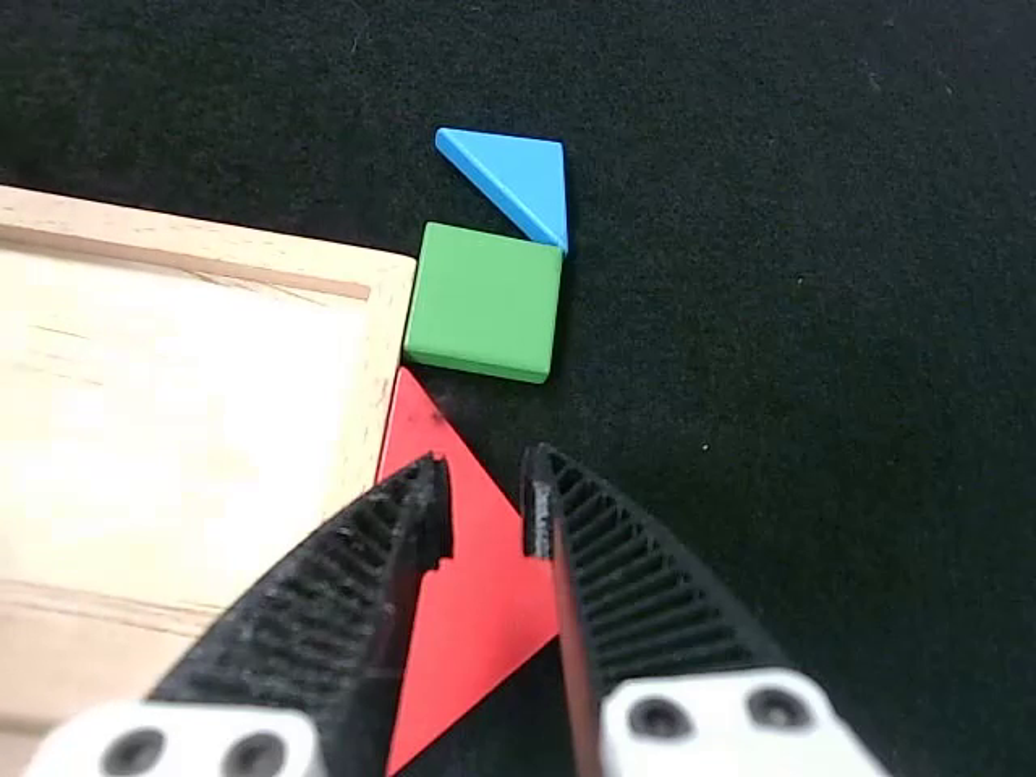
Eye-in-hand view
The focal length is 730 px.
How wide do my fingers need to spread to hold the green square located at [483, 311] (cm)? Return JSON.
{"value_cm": 3.5}
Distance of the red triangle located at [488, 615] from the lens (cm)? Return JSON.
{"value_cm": 15.7}
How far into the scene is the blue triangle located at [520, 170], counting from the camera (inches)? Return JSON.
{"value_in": 7.6}
